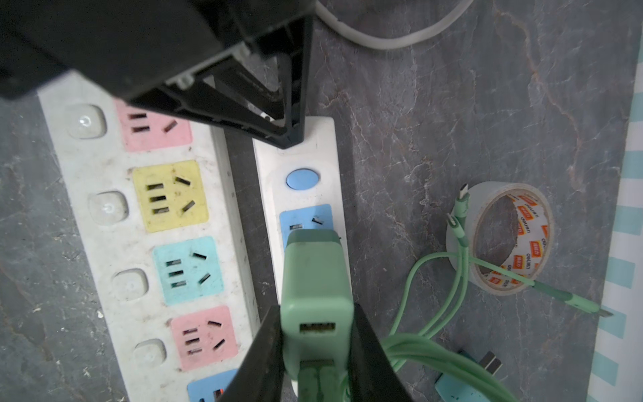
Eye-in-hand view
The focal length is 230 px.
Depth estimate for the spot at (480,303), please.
~22.3 centimetres.

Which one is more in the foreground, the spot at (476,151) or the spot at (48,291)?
The spot at (48,291).

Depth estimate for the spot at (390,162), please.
~18.6 centimetres.

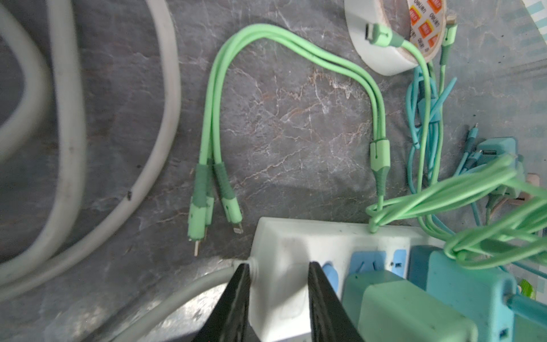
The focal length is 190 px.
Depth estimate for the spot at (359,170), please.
~15.2 centimetres.

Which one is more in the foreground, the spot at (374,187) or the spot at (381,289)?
The spot at (381,289).

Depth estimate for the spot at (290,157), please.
~12.3 centimetres.

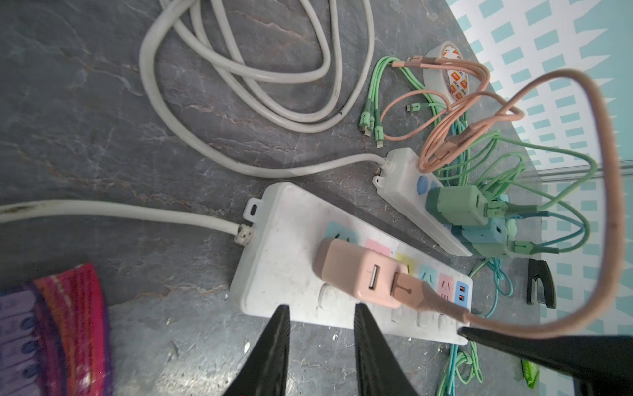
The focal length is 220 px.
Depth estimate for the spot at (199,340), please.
~13.6 centimetres.

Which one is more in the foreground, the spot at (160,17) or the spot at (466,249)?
The spot at (160,17).

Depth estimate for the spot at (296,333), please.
~17.3 centimetres.

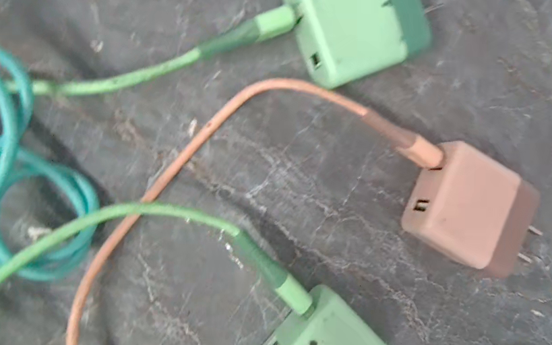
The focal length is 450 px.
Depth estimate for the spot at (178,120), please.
~17.9 centimetres.

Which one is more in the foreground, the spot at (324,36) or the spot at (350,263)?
The spot at (324,36).

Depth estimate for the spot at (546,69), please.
~21.5 centimetres.

